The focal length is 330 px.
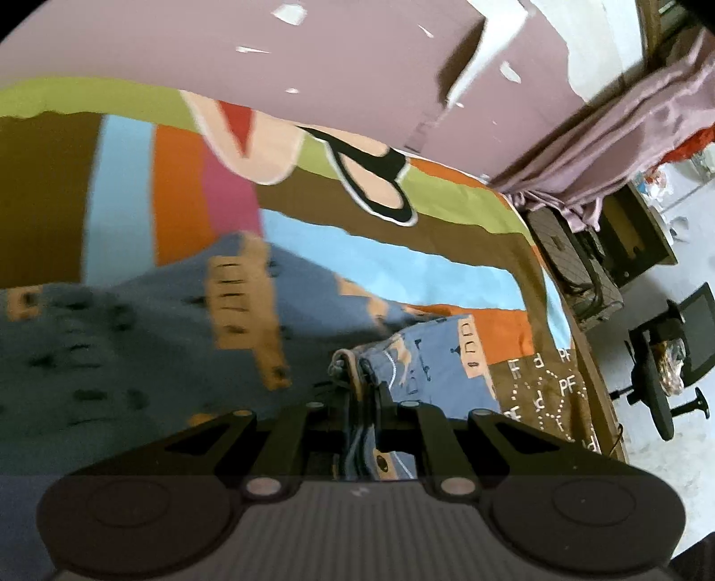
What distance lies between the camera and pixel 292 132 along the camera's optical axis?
0.28 m

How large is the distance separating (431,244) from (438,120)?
22.4 cm

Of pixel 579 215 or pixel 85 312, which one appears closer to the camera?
pixel 85 312

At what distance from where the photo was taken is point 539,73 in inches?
14.97

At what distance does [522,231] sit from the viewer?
50.2 centimetres

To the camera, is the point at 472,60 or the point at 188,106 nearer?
the point at 188,106

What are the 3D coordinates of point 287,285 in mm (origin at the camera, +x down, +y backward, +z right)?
(-13, -196, -44)

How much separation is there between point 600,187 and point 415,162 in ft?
1.56

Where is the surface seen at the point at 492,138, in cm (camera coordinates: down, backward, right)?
(-31.2, -52.2, 24.3)

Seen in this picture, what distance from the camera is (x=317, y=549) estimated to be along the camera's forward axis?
1.71 inches

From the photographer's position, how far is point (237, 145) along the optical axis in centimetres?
22.9

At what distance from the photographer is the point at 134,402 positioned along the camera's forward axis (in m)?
0.12

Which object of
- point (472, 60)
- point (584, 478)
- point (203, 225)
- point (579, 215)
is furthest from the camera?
point (579, 215)

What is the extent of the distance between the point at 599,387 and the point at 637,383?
1.03 m

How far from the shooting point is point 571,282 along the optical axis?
60.8cm

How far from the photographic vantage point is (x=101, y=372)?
0.346 ft

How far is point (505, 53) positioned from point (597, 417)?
686 mm

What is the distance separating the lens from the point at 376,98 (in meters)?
0.35

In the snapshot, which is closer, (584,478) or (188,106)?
(584,478)

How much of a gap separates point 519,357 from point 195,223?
389 mm

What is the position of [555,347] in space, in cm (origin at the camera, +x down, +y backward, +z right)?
(6.4, -46.9, 31.4)

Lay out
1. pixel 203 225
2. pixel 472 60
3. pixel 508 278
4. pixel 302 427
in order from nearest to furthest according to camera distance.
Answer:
pixel 302 427 < pixel 203 225 < pixel 472 60 < pixel 508 278

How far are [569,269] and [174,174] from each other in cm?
72.4
